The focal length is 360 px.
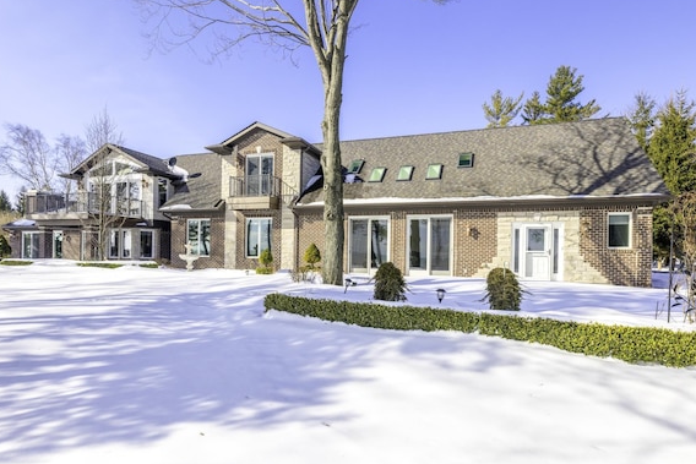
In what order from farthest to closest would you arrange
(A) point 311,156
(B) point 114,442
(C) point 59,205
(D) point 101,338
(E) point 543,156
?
(C) point 59,205
(A) point 311,156
(E) point 543,156
(D) point 101,338
(B) point 114,442

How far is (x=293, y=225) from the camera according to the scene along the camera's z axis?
53.5 ft

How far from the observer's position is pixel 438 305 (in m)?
6.38

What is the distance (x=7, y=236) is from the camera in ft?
87.5

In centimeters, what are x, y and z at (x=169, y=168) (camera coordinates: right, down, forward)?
(-1077, -385, 2166)

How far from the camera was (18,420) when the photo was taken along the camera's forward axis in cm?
321

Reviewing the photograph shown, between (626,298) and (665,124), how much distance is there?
19.4 m

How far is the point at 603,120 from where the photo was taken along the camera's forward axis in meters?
15.7

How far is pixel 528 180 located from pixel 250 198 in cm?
1151

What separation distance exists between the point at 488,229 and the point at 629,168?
211 inches

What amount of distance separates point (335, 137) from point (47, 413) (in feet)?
25.6

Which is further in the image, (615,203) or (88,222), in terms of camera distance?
(88,222)

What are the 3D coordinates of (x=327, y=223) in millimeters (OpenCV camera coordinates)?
(-530, -224, 9337)

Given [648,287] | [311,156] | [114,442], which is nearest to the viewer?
[114,442]

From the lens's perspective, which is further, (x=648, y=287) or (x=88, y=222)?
(x=88, y=222)

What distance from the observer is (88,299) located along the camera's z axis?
27.9 feet

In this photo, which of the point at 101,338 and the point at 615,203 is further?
the point at 615,203

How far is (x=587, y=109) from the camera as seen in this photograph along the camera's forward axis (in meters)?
30.4

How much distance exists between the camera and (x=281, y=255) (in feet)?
53.9

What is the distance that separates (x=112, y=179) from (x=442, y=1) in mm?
18916

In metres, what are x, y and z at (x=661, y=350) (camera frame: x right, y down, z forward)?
(4.12, 1.56, 4.82)

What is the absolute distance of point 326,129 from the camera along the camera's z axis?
9.59 meters

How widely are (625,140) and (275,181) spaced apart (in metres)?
14.6
